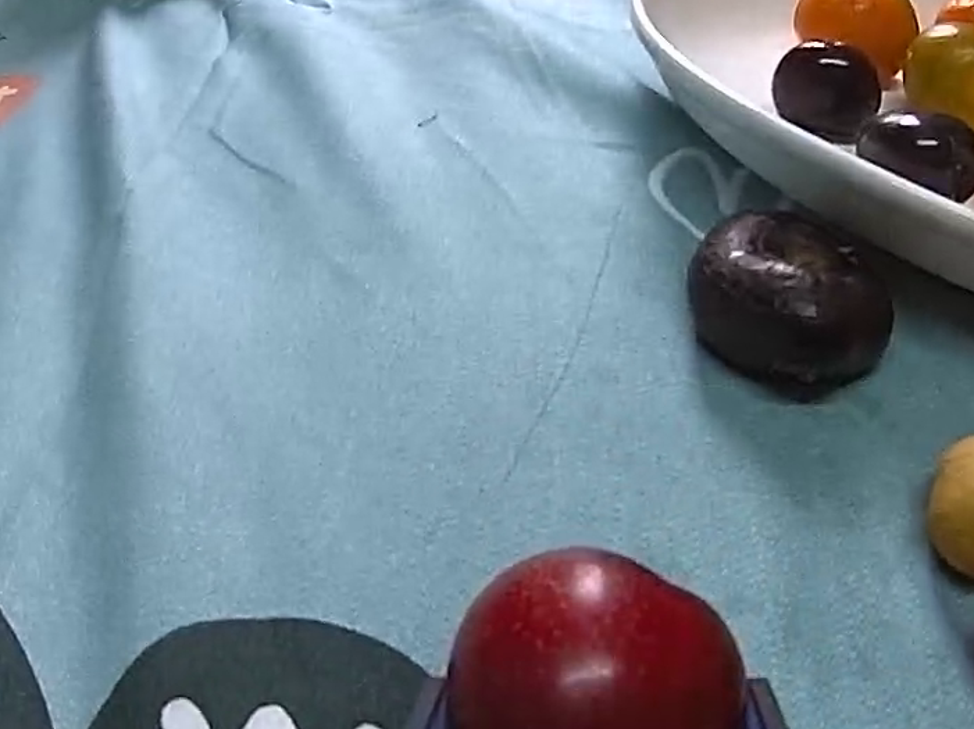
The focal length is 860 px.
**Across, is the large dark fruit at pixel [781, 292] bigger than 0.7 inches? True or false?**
true

